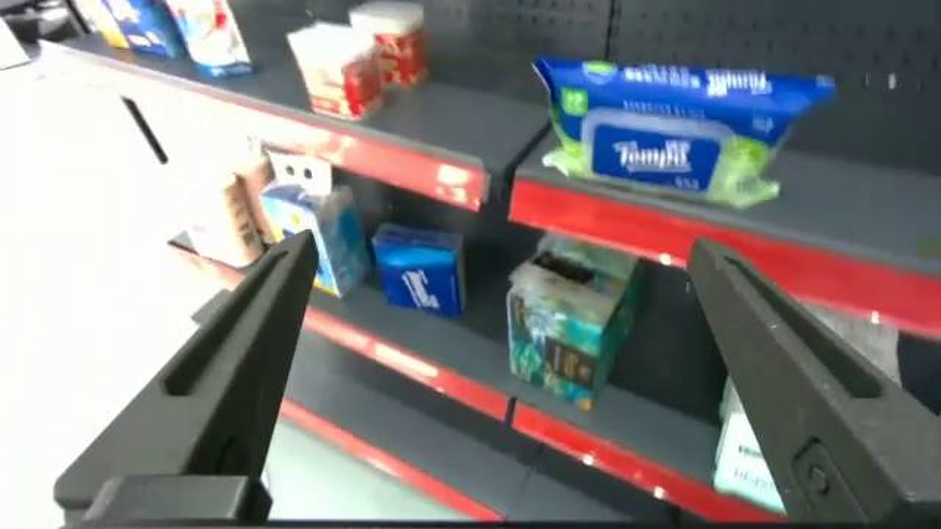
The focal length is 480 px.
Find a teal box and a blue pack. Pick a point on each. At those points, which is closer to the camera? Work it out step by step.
Teal box: pixel (299, 210), depth ≈ 74.7 cm
Blue pack: pixel (671, 130), depth ≈ 34.9 cm
Compare the depths: 34.9 < 74.7
Closer: blue pack
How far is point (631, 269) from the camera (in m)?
0.62
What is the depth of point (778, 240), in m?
0.36
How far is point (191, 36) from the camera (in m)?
0.61
